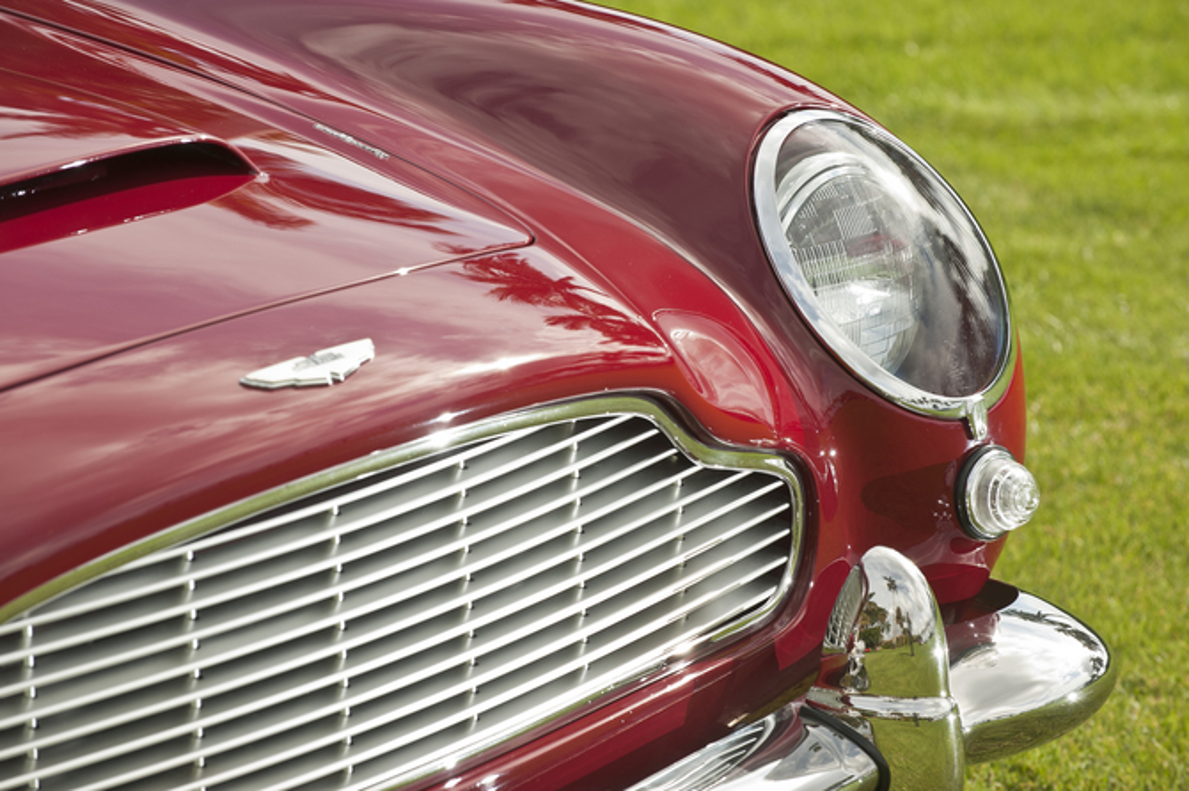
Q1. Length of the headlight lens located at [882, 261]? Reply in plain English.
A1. The estimated length of the headlight lens located at [882, 261] is 0.24 m.

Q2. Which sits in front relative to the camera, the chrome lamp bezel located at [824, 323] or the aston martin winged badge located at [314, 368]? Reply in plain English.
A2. Comparing the chrome lamp bezel located at [824, 323] with the aston martin winged badge located at [314, 368], the nearer to the camera is the aston martin winged badge.

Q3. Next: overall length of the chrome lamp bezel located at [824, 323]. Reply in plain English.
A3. Lengthwise, the chrome lamp bezel located at [824, 323] comes in at around 0.26 m.

